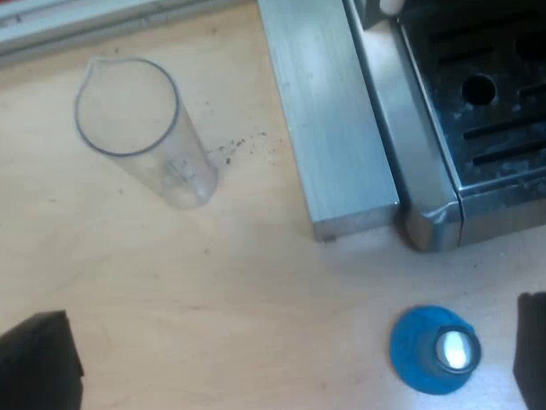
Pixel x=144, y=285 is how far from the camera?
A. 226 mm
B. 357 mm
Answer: B
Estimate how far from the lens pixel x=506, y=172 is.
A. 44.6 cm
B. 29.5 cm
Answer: B
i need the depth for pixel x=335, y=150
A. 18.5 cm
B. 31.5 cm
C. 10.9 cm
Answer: B
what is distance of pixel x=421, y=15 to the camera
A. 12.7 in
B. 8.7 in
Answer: A
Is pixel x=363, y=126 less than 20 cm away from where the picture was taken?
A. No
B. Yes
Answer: A
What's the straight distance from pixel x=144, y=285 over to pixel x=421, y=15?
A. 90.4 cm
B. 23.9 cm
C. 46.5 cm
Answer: B
